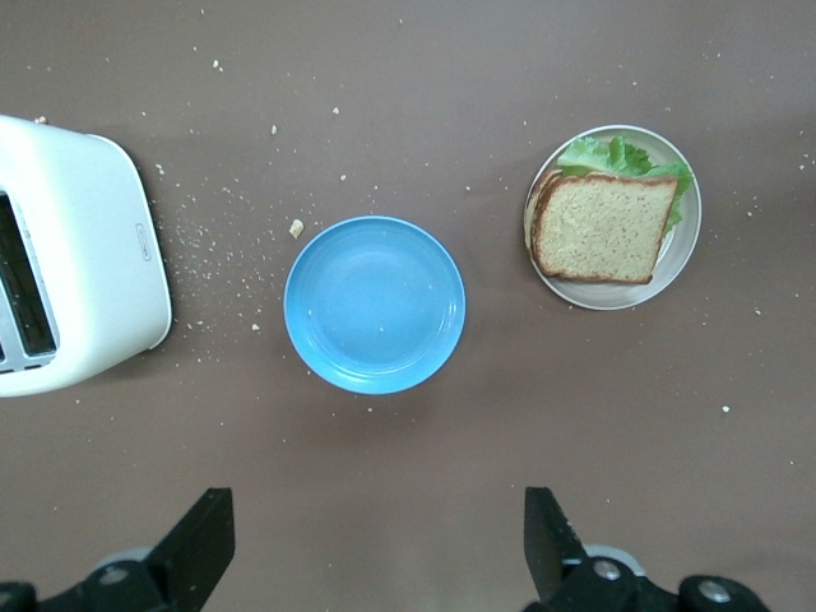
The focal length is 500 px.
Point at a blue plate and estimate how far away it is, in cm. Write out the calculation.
Location: (375, 290)
Edge pixels: (284, 304), (464, 304)
Size in the image = 464 - 284 = 180 px
Physical size ≈ 19.7 cm
Depth = focal length * physical size / size in the image = 500 * 19.7 / 180 = 54.7 cm
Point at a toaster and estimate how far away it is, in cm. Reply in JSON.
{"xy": [83, 281], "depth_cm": 39.5}
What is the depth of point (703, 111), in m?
0.538
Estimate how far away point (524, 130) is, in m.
0.535
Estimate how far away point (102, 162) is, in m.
0.455
